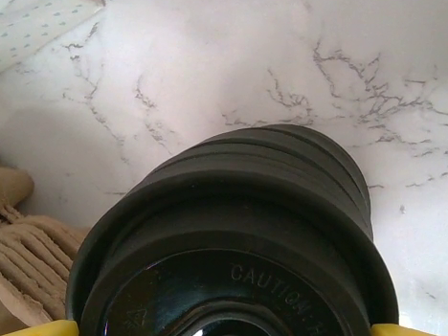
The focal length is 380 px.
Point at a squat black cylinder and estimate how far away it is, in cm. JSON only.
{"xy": [229, 290], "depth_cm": 8.4}
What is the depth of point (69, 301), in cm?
10.1
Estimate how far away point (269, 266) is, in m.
0.081
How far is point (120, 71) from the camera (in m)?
0.219
